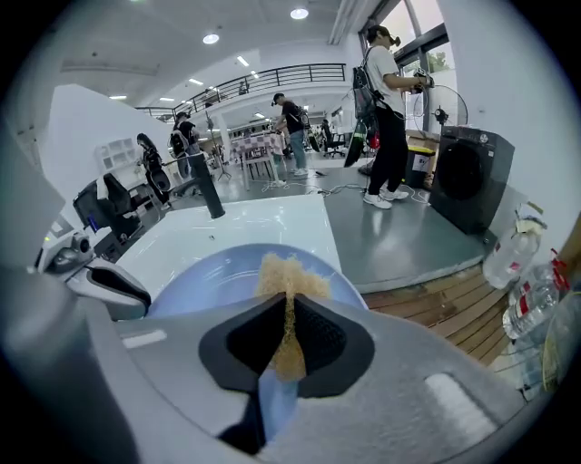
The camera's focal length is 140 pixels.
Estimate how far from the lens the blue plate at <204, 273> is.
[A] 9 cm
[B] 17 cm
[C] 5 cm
[B]
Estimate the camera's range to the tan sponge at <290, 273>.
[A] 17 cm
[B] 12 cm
[B]
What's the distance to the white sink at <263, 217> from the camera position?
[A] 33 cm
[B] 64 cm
[A]
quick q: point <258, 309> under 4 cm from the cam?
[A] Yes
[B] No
[B]
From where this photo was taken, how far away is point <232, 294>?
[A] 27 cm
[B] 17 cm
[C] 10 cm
[B]
